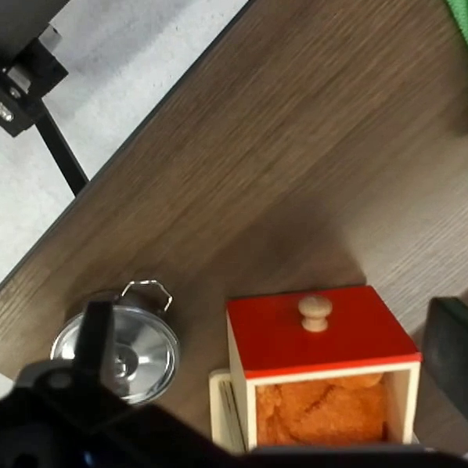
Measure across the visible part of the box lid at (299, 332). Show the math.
Actual span ≈ 11.8 cm
Edges: (235, 339), (399, 322)
Span in pixels = sqrt((399 - 235)^2 + (339 - 322)^2) = 165 px
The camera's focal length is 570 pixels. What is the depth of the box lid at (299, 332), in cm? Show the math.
Distance from the camera = focal length * actual span / span in pixels = 570 * 11.8 / 165 = 40.8 cm
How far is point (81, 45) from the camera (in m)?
1.13
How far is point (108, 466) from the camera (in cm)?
9.1
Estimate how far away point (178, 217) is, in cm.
42.3
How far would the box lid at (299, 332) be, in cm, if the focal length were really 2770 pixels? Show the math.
Distance from the camera = focal length * actual span / span in pixels = 2770 * 11.8 / 165 = 198.1 cm
